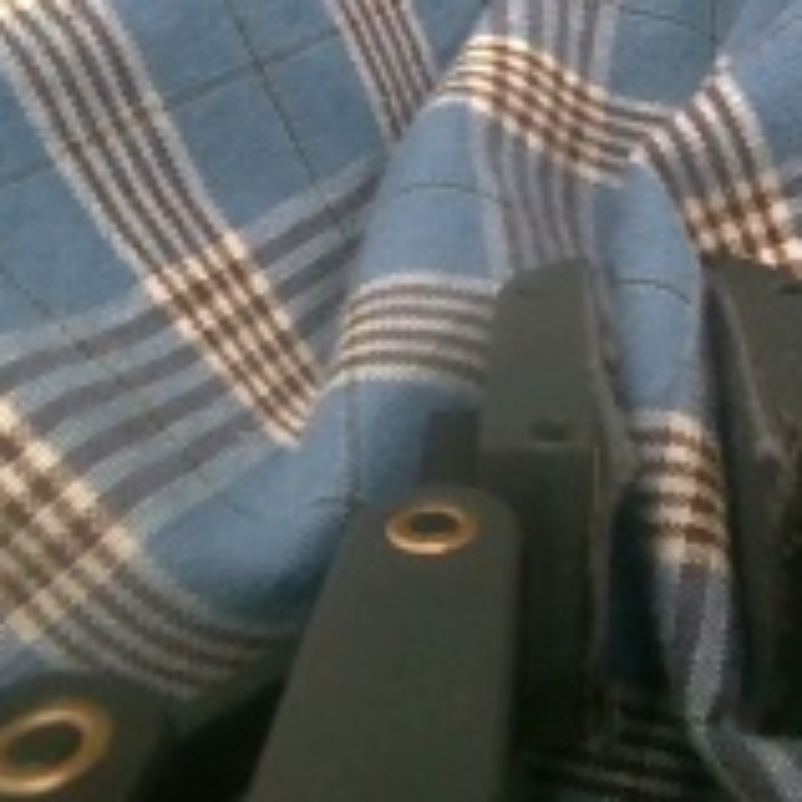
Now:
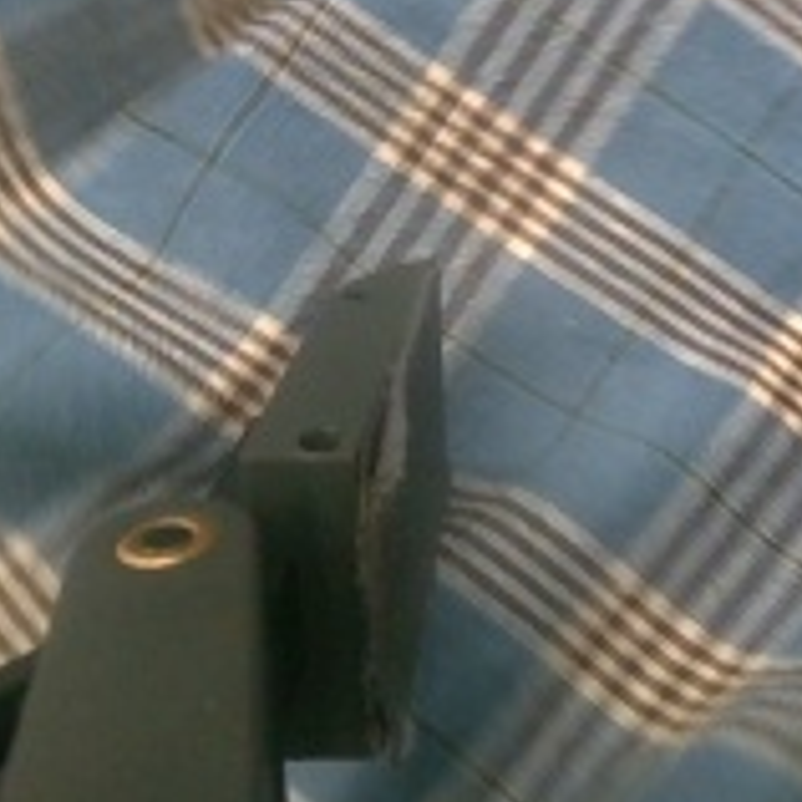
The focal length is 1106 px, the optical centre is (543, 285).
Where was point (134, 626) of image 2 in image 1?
on the gripper
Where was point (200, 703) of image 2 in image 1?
on the gripper
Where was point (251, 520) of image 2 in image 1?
on the gripper
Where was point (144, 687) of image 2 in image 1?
on the gripper
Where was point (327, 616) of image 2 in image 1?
on the gripper
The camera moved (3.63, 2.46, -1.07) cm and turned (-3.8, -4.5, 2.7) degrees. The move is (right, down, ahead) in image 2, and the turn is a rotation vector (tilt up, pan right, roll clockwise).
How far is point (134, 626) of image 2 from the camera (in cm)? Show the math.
Same point in image 1: it moves with the camera, so can't triangulate
Depth by eye ~ 6.3 cm
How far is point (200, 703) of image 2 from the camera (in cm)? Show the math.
Same point in image 1: it moves with the camera, so can't triangulate
Depth by eye ~ 5.7 cm
